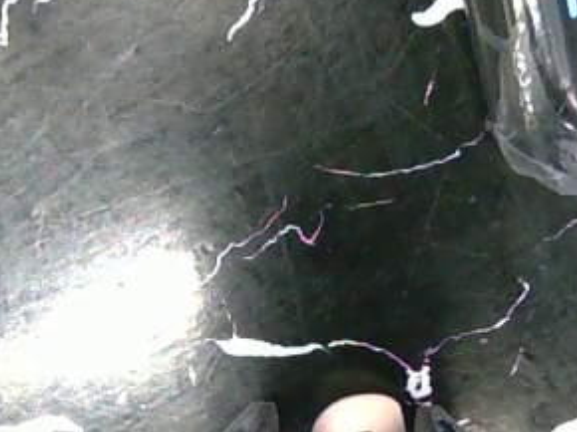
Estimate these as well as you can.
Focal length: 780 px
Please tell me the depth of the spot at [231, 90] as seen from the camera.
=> about 139 millimeters
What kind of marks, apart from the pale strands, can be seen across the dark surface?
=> Fine scratches and scuffs
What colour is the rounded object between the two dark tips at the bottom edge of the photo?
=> Pale peach or beige
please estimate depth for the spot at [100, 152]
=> about 142 millimeters
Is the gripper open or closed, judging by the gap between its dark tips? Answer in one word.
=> Open
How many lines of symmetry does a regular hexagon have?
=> A regular hexagon has six lines of symmetry.
